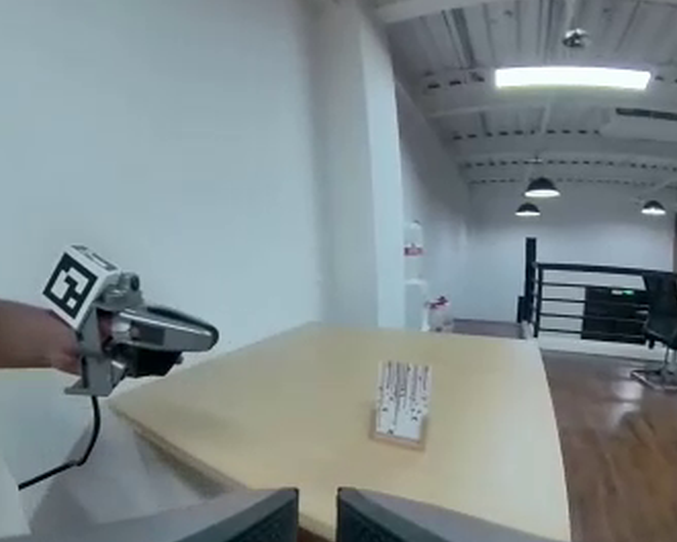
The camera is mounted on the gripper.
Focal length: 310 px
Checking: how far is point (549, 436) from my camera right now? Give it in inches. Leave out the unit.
16.8
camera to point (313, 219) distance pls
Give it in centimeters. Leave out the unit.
152.6
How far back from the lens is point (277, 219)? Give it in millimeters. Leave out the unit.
1295
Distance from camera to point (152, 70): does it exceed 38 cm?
Yes
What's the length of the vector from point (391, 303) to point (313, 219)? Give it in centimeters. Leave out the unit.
64.3
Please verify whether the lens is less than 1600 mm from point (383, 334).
Yes
